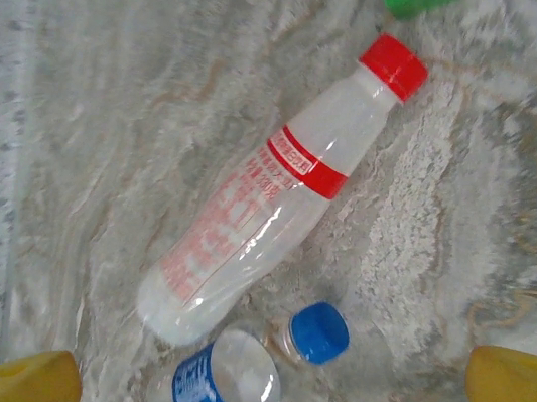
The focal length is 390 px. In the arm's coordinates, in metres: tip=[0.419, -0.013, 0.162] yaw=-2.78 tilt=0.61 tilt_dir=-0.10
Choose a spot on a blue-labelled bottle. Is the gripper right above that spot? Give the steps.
Blue-labelled bottle: pixel (238, 376)
Going straight down, the gripper lands at: (410, 242)
Gap right in the picture ≈ -0.086 m
Gap up in the picture ≈ -0.082 m
Picture right, in the arm's axes = (cos(yaw), sin(yaw)) = (cos(-2.78), sin(-2.78)) = (-0.935, -0.354)
Picture up, in the arm's axes = (-sin(yaw), cos(yaw)) = (0.354, -0.935)
Move = gap right × picture right + gap up × picture up = -0.086 × (-0.935, -0.354) + (-0.082) × (0.354, -0.935) = (0.051, 0.107) m
Target = tip + move = (0.419, -0.013) + (0.051, 0.107) = (0.470, 0.094) m
Length of the move = √(0.051² + 0.107²) = 0.119 m
Lined up (within 0.02 m)? 0.119 ≥ 0.02, so no
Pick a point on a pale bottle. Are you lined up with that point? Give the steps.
Pale bottle: pixel (268, 194)
Going straight down, the gripper lands at: (410, 242)
Gap right in the picture ≈ -0.055 m
Gap up in the picture ≈ 0.029 m
Picture right, in the arm's axes = (cos(yaw), sin(yaw)) = (cos(-2.78), sin(-2.78)) = (-0.935, -0.354)
Picture up, in the arm's axes = (-sin(yaw), cos(yaw)) = (0.354, -0.935)
Move = gap right × picture right + gap up × picture up = -0.055 × (-0.935, -0.354) + 0.029 × (0.354, -0.935) = (0.062, -0.008) m
Target = tip + move = (0.419, -0.013) + (0.062, -0.008) = (0.481, -0.021) m
Length of the move = √(0.062² + (-0.008)²) = 0.063 m
Lined up (within 0.02 m)? 0.063 ≥ 0.02, so no
